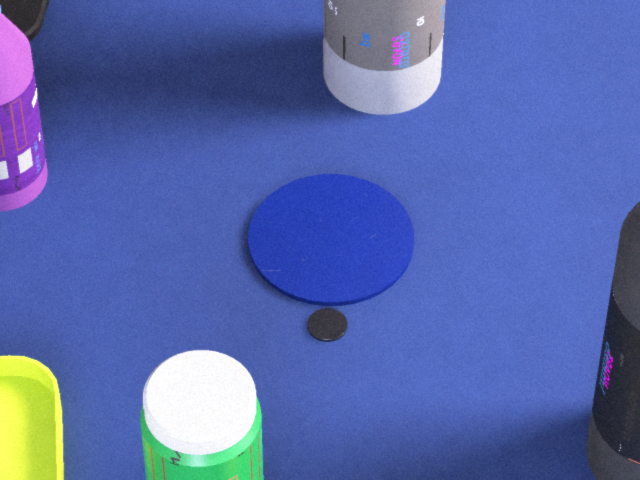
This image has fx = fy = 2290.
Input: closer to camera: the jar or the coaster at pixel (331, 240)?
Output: The jar.
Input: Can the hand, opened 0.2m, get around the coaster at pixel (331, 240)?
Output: Yes.
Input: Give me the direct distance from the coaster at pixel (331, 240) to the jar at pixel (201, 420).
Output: 0.28m.
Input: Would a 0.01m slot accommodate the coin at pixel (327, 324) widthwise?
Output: No.
